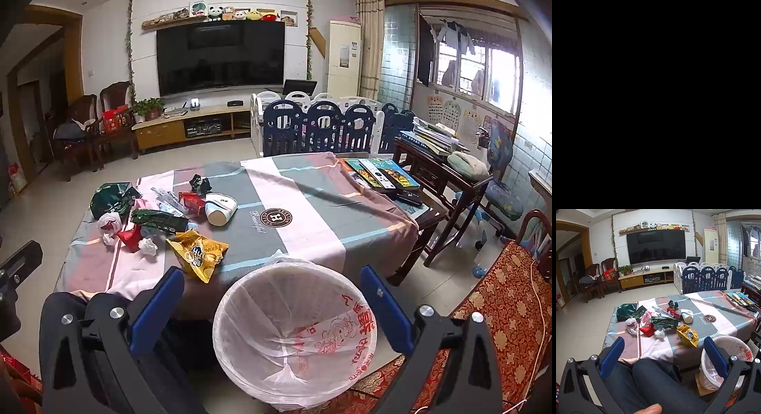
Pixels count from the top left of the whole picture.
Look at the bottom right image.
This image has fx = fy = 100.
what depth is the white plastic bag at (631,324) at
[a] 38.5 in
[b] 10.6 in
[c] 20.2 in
[c] 20.2 in
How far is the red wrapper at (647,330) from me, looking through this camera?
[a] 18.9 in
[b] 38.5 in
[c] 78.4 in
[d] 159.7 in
[a] 18.9 in
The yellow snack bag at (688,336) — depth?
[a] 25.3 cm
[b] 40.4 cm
[b] 40.4 cm
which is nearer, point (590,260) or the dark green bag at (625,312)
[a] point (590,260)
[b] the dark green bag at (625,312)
[b] the dark green bag at (625,312)
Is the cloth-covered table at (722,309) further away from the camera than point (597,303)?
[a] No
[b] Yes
[a] No
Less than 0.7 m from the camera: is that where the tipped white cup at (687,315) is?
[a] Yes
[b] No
[a] Yes
